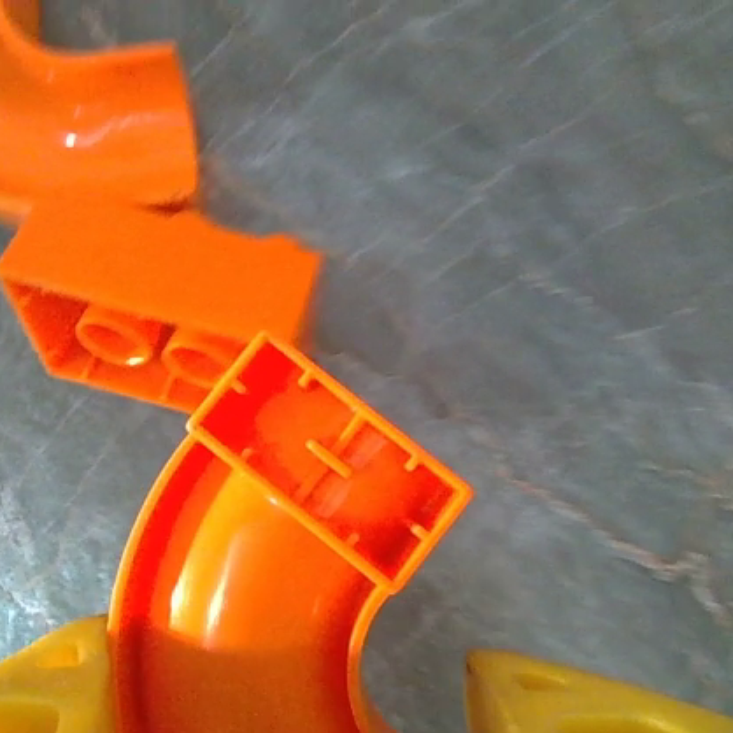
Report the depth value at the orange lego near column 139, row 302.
Approximately 0.104 m
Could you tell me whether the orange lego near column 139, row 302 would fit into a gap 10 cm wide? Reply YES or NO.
YES
